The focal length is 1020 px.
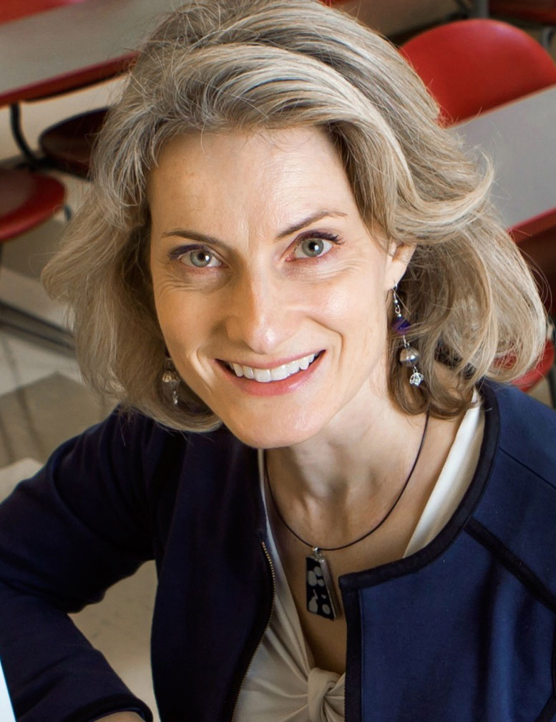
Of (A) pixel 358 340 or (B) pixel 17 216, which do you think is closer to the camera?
(A) pixel 358 340

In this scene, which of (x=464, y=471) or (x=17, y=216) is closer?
(x=464, y=471)

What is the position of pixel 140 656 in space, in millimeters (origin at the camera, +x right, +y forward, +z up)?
(-317, 2359, -682)

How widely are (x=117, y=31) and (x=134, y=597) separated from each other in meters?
1.75

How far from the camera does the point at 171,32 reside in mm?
1139

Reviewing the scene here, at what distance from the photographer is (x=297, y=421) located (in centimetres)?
114

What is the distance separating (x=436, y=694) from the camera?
113 cm

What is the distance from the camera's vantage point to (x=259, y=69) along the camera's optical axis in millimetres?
1047

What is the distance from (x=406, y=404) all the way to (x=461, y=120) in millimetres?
1524

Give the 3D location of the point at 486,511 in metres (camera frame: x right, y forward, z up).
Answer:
(0.23, 1.13, -0.17)

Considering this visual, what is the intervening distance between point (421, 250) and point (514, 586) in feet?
1.35

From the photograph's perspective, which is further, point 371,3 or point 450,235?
point 371,3

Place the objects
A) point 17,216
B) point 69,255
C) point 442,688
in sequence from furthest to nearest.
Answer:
point 17,216
point 69,255
point 442,688

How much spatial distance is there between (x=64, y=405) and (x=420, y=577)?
7.55ft

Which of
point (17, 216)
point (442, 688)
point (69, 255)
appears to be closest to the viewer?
point (442, 688)

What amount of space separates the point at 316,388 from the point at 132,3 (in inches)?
112

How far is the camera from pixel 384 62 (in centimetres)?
109

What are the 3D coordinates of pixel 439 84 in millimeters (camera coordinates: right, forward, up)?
(413, 2607, 707)

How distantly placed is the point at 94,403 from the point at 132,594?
899 mm

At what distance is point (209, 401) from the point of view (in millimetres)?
1224

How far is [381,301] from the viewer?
3.88 ft

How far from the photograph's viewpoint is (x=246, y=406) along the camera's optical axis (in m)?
1.17

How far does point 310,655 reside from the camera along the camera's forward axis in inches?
52.7
